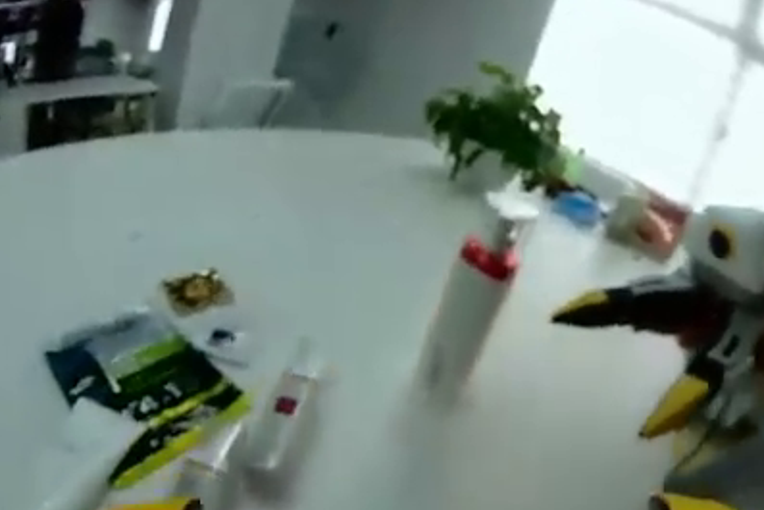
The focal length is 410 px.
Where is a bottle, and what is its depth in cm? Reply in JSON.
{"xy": [485, 266], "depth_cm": 27.6}
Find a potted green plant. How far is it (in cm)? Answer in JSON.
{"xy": [499, 135], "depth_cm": 89.1}
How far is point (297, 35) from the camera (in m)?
2.927
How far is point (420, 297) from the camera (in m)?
0.475
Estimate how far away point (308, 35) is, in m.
2.872
